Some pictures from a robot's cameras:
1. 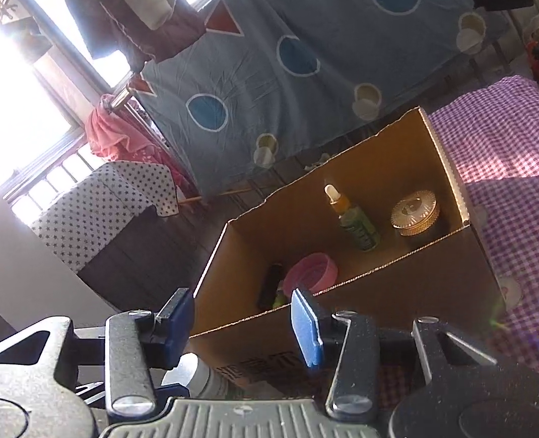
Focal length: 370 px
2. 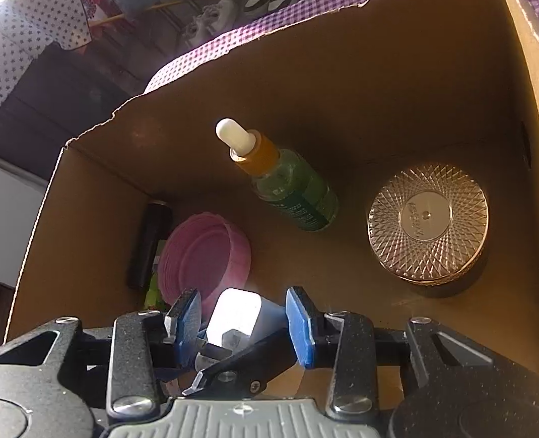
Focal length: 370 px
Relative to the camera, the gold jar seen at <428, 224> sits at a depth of 0.14 meters.
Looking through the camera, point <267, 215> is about 0.25 meters away.
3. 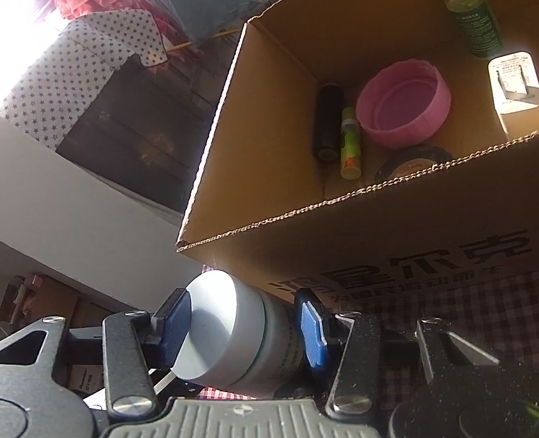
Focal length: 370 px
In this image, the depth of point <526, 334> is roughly 0.14 meters.
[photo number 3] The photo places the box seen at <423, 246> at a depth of 0.14 meters.
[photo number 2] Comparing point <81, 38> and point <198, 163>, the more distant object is point <81, 38>.
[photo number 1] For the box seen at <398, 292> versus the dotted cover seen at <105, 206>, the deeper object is the dotted cover.
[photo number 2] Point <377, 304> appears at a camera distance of 0.18 meters.
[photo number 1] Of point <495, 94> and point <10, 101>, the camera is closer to point <495, 94>.
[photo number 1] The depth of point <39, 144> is 1.81 meters.
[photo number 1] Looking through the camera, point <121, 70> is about 2.01 meters away.
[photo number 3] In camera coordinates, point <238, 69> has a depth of 0.24 meters.
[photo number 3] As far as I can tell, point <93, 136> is 0.98 meters from the camera.
